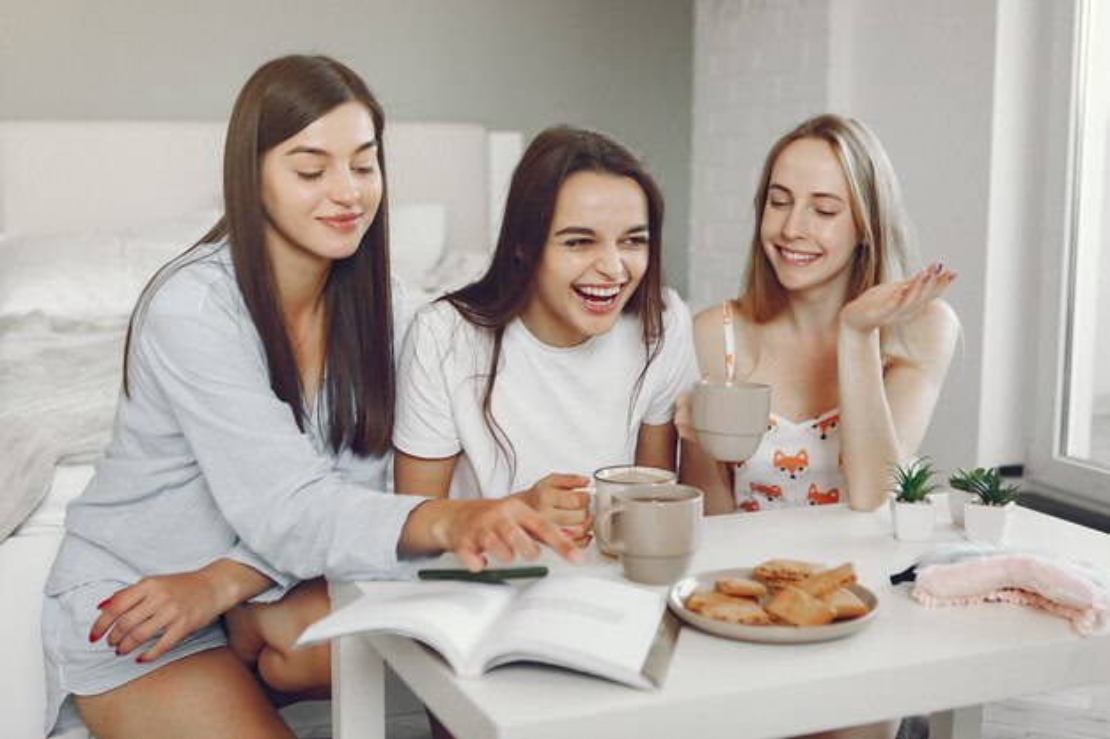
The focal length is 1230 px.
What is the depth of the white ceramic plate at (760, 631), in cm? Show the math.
Edges: (667, 594), (868, 624)
Physical size ≈ 17.4 cm
Size in the image = √((868 − 667)² + (624 − 594)²) = 203 px
Distance = focal length × physical size / size in the image = 1230 × 17.4 / 203 = 105.4 cm
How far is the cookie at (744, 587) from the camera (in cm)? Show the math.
Edges: (714, 584), (767, 590)
Physical size ≈ 4.9 cm
Size in the image = √((767 − 714)² + (590 − 584)²) = 53 px
Distance = focal length × physical size / size in the image = 1230 × 4.9 / 53 = 113.7 cm
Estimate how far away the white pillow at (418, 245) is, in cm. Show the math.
Edges: (417, 203), (417, 287)
Physical size ≈ 26.9 cm
Size in the image = 287 − 203 = 84 px
Distance = focal length × physical size / size in the image = 1230 × 26.9 / 84 = 393.9 cm
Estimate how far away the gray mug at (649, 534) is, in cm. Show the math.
Edges: (595, 534), (701, 534)
Physical size ≈ 10.2 cm
Size in the image = 701 − 595 = 106 px
Distance = focal length × physical size / size in the image = 1230 × 10.2 / 106 = 118.4 cm
